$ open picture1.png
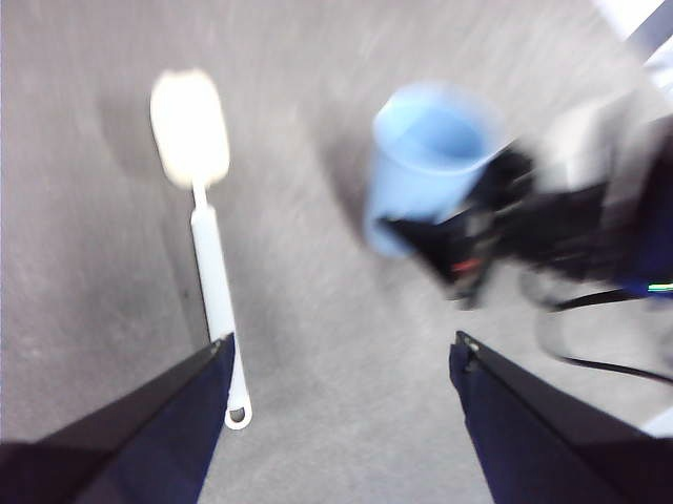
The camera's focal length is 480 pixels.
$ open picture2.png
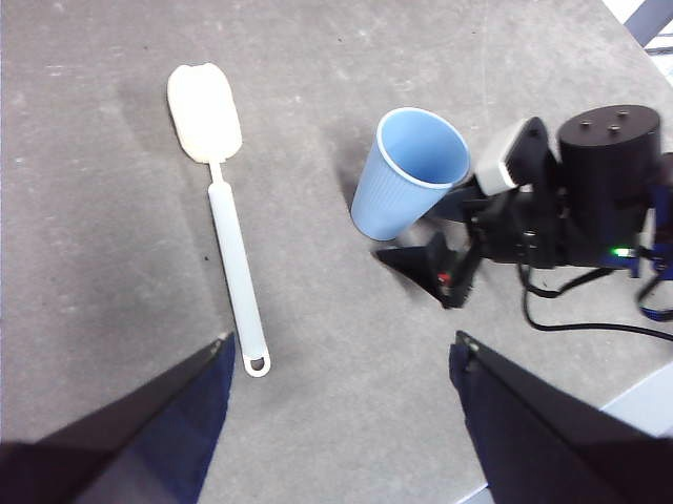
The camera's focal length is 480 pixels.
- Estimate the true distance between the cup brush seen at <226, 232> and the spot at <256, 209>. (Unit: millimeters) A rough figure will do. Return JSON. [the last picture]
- {"value_mm": 56}
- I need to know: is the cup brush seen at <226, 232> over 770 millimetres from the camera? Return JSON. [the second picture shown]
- {"value": false}
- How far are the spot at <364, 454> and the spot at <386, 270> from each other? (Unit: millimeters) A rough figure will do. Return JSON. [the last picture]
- {"value_mm": 166}
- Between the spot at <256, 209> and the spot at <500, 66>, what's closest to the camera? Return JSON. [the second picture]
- {"value": "spot at <256, 209>"}
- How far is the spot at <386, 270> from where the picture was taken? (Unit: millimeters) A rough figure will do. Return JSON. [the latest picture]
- {"value_mm": 455}
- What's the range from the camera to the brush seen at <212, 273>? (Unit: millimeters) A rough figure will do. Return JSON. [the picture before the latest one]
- {"value_mm": 358}
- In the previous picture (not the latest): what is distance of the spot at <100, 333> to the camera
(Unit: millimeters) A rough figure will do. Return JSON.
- {"value_mm": 334}
